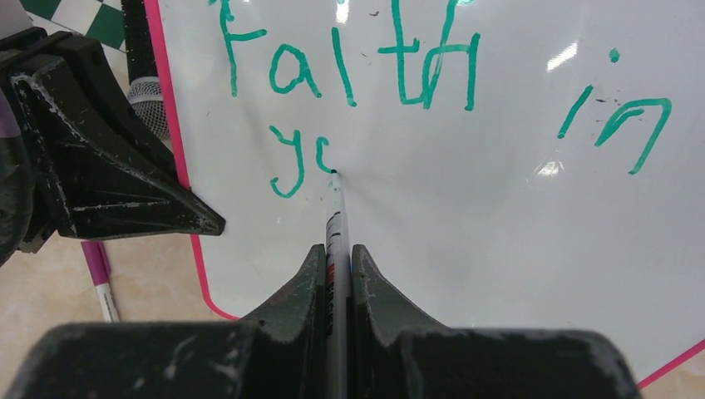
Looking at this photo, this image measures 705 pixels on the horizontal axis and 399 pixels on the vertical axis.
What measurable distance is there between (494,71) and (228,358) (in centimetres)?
15.0

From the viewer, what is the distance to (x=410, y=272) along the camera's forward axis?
23.6 cm

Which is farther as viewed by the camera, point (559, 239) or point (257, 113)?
point (559, 239)

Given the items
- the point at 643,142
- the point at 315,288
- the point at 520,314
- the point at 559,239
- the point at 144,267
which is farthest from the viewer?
the point at 144,267

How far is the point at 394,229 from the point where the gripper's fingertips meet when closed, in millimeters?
73

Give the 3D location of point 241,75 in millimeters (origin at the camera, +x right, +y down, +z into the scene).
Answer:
(-50, -57, 160)

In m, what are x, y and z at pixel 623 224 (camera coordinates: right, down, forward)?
(0.142, 0.012, 0.187)

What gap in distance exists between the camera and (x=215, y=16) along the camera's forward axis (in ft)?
0.474

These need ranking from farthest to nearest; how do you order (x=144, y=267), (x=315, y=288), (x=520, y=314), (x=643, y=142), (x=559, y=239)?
(x=144, y=267) → (x=520, y=314) → (x=559, y=239) → (x=643, y=142) → (x=315, y=288)

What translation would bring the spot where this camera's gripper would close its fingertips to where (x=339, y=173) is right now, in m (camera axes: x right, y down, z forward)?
(-0.003, -0.035, 0.040)

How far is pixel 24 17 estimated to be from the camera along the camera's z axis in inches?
6.62

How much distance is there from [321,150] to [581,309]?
7.92 inches

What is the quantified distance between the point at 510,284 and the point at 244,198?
6.94 inches

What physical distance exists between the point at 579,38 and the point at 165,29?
0.544 ft

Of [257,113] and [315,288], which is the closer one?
[315,288]

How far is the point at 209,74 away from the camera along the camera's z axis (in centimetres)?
16.1

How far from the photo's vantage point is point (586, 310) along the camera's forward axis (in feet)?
0.774

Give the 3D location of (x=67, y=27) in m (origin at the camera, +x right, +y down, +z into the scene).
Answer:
(-0.276, -0.169, 0.344)

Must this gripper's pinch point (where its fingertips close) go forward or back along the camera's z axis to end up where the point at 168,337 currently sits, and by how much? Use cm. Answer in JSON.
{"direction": "back", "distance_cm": 11.7}

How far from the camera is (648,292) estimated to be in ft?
0.711

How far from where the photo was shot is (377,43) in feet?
0.475

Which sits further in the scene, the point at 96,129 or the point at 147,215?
the point at 147,215

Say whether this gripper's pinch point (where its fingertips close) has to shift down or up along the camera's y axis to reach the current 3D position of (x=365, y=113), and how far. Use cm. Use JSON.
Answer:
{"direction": "up", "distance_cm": 6.1}

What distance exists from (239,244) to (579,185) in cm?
19.8

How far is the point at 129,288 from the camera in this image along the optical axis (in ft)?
1.050

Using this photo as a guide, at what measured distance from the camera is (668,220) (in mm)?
182

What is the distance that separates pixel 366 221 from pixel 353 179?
3.3 centimetres
